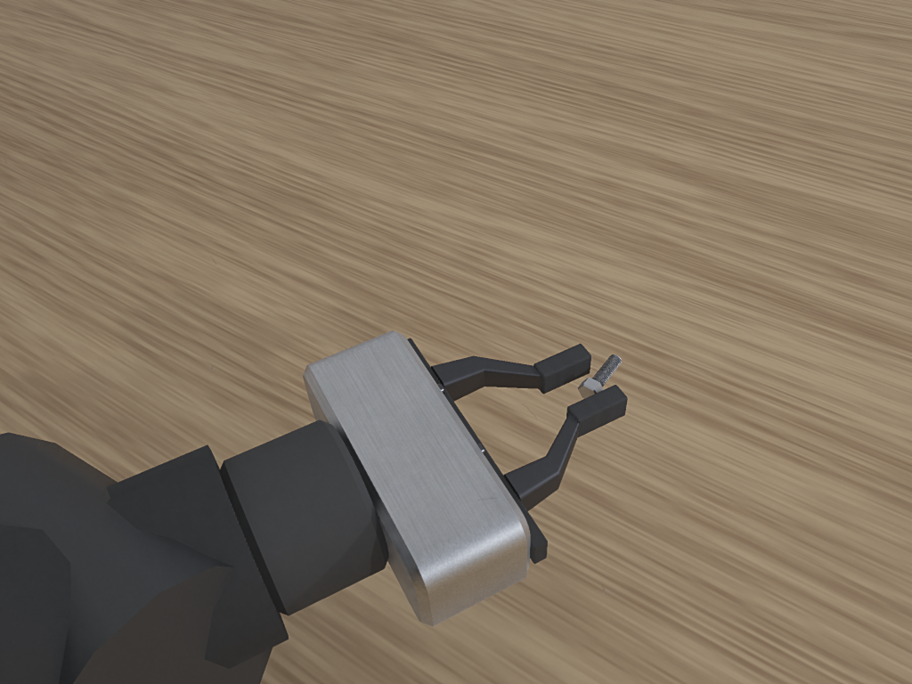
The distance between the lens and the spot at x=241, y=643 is 29.2 centimetres.
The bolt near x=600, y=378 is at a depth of 36.4 centimetres.
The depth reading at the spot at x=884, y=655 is 37.0 centimetres.
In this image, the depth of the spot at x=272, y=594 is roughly 30.1 centimetres.
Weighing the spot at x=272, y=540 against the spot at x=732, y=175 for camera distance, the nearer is the spot at x=272, y=540.
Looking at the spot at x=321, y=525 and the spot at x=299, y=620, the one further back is the spot at x=299, y=620.
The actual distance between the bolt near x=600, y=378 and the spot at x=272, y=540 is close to 15.2 centimetres.
